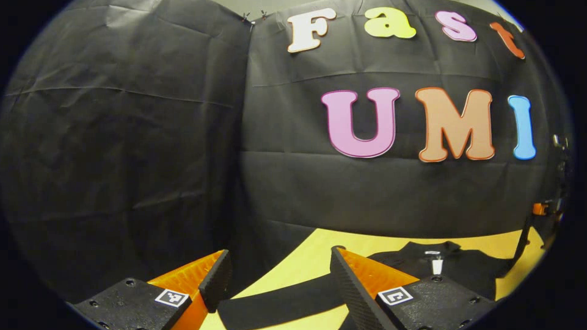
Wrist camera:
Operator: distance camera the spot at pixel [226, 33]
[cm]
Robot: Approx. 76.1 cm.
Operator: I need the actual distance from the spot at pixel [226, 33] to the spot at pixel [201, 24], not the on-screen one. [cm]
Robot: Approx. 18.6 cm.
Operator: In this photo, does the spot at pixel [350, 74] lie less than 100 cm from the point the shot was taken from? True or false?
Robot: True.
